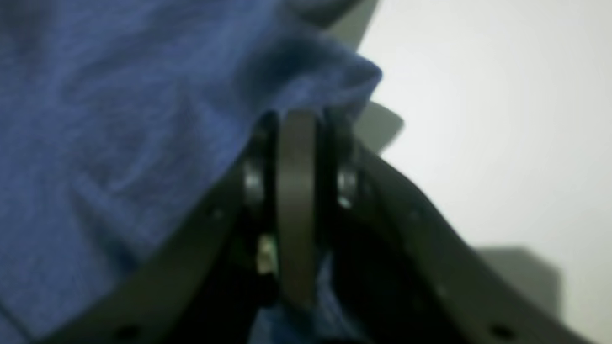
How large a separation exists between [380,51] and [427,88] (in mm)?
21

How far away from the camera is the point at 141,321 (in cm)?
6.1

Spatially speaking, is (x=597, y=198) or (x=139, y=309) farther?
(x=597, y=198)

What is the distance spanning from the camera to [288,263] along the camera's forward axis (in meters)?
0.097

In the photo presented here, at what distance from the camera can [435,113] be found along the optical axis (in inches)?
6.18

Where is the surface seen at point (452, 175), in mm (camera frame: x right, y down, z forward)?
(51, 1, 155)

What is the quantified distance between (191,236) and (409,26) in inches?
4.54

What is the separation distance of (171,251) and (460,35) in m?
0.124

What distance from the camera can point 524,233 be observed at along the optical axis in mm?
149

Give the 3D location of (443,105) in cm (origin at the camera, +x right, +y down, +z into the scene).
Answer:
(4.8, -2.3, 15.6)

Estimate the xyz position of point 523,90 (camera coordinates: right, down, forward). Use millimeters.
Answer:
(73, -28, 150)

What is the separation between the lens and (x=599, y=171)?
14.3 cm

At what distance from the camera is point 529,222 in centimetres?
14.8

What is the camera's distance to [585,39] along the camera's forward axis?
14.5cm

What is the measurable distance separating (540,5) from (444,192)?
71 millimetres

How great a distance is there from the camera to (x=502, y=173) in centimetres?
15.1

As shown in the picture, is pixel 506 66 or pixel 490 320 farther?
pixel 506 66

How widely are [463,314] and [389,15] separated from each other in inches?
4.99

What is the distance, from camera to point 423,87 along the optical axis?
0.158m

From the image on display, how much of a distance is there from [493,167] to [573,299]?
50mm

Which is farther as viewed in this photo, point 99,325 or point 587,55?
point 587,55
